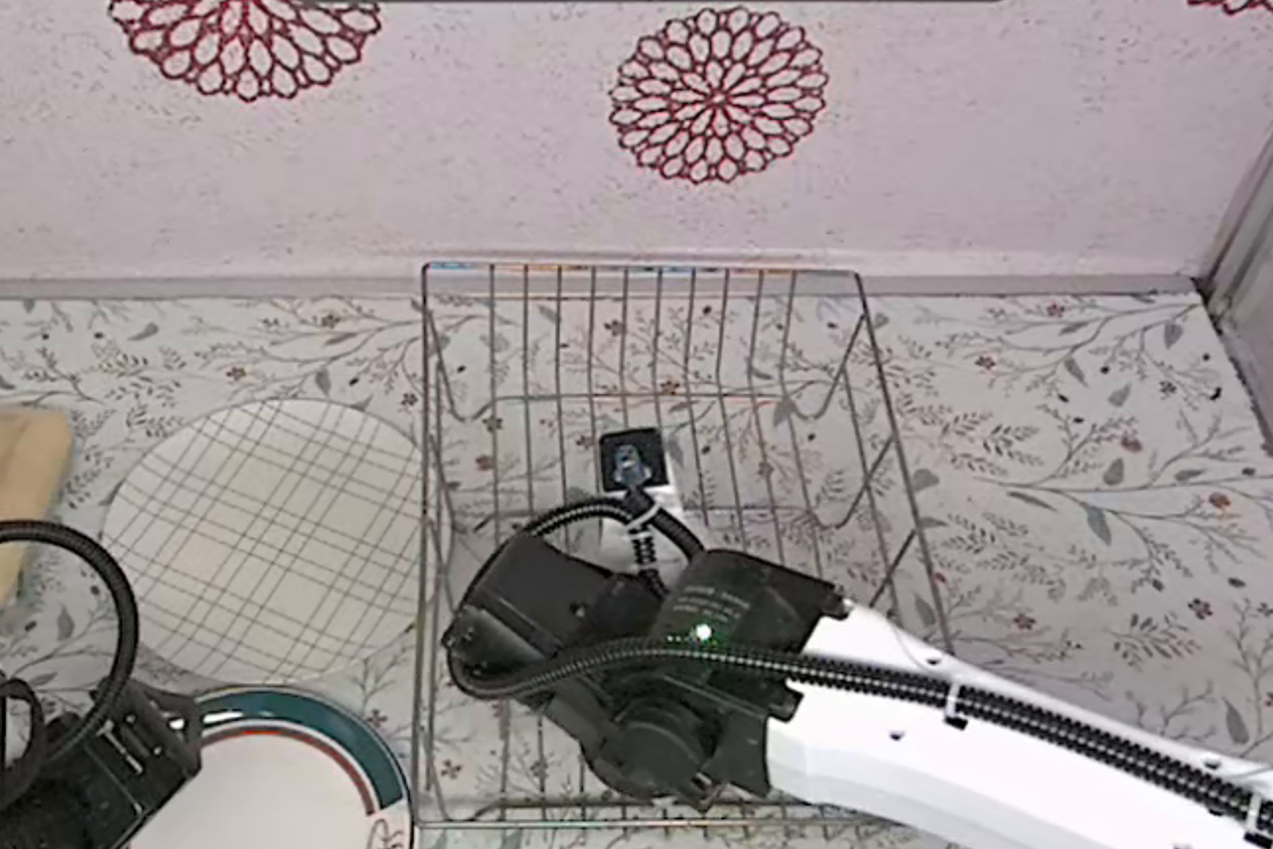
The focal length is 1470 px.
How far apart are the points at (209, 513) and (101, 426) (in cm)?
12.8
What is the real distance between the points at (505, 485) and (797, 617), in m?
0.569
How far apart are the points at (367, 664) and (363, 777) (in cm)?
9.6
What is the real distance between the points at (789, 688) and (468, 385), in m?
0.673
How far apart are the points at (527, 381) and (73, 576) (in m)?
0.370
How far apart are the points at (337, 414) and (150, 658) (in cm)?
24.8
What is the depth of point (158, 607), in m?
1.033
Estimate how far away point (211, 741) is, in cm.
96.4
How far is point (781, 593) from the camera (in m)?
0.555
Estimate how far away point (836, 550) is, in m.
1.075
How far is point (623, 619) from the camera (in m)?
0.605
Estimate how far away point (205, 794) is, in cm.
95.3
